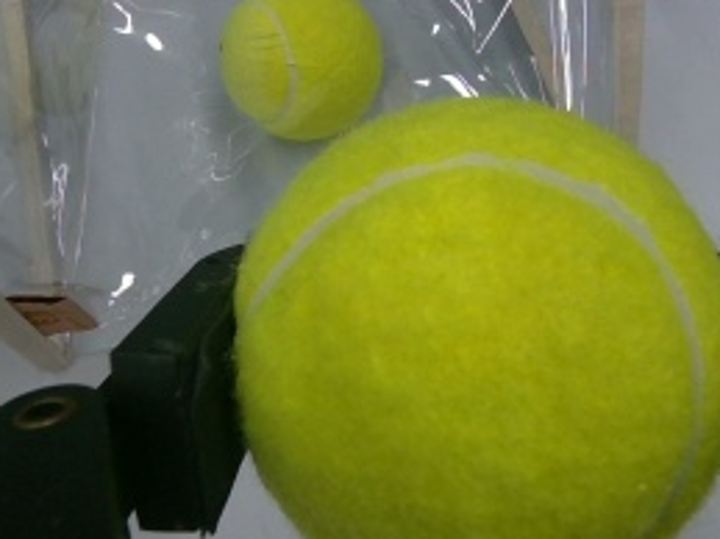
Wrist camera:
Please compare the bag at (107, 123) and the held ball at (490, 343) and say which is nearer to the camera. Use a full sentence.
Of the bag at (107, 123) and the held ball at (490, 343), the one in front from the camera's view is the held ball.
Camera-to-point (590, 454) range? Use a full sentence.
The distance from the camera to point (590, 454) is 6.1 cm.
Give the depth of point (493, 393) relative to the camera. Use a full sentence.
The distance from the camera to point (493, 393) is 6.2 cm.
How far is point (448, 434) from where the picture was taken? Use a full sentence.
The estimated depth of point (448, 434) from the camera is 6.2 cm.
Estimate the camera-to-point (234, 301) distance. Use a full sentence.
From where the picture was taken, point (234, 301) is about 8.2 cm away.
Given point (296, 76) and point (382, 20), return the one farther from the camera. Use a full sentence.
Between point (296, 76) and point (382, 20), the greater distance from the camera belongs to point (382, 20).
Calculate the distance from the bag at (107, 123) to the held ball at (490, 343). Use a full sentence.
The held ball at (490, 343) lies at a distance from the bag at (107, 123) of about 26.9 cm.
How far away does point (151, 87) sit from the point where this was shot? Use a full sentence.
The range from the camera to point (151, 87) is 29.1 cm.
